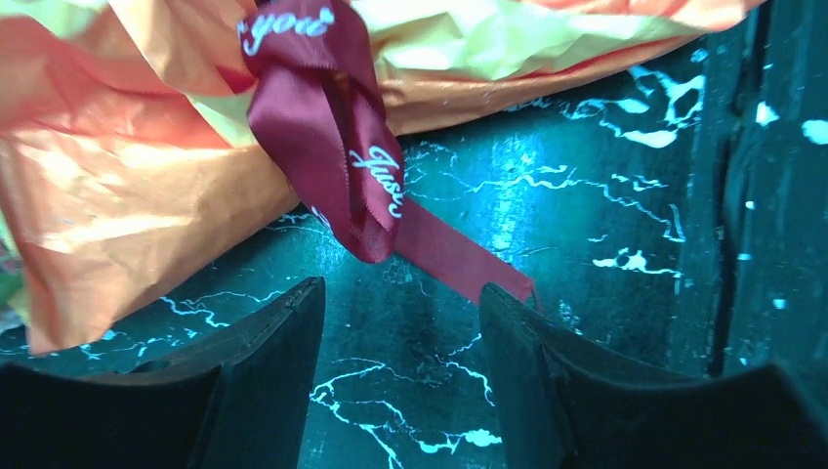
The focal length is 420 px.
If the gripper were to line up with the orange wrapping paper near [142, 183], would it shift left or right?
left
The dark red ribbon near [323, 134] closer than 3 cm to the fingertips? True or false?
false
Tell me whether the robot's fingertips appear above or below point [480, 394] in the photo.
above
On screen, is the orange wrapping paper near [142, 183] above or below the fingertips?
above
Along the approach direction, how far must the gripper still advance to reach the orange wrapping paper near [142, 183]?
20 mm
